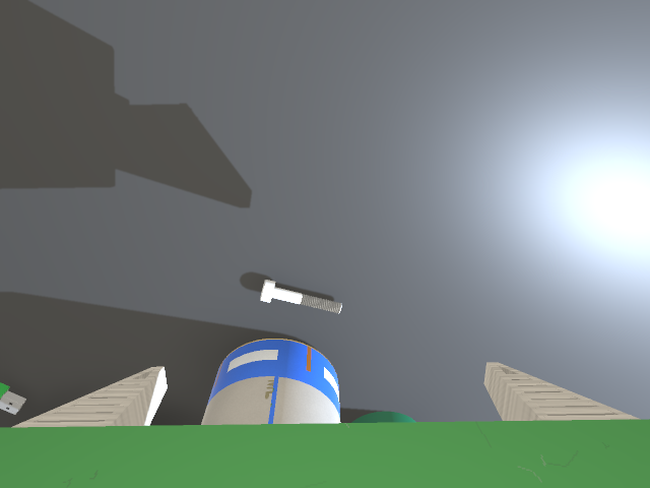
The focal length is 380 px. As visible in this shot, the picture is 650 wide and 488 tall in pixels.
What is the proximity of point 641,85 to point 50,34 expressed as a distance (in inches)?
9.56

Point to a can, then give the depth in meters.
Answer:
[274,385], 0.186 meters

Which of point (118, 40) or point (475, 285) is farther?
point (475, 285)

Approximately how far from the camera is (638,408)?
0.252 m

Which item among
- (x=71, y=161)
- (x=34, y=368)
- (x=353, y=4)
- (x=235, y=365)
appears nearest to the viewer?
(x=353, y=4)

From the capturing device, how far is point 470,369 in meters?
0.235

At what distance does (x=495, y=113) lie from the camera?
166 mm

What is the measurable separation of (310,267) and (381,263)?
37 mm

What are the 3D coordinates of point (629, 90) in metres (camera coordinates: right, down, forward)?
(0.129, -0.065, 0.162)

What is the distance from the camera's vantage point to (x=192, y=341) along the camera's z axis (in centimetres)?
22.2

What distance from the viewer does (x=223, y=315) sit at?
0.702 feet

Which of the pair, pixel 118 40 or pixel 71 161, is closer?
pixel 118 40

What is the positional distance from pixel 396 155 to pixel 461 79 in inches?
1.57

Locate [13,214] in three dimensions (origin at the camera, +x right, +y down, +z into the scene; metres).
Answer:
(-0.151, -0.015, 0.185)

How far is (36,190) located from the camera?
0.589 feet

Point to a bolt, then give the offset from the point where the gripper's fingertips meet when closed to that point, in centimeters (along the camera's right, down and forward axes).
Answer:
(297, 298), offset (-1.5, -1.5, 7.4)

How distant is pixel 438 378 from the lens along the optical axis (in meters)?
0.238

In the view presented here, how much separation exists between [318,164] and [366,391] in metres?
0.150

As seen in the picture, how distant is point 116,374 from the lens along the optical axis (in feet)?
0.766
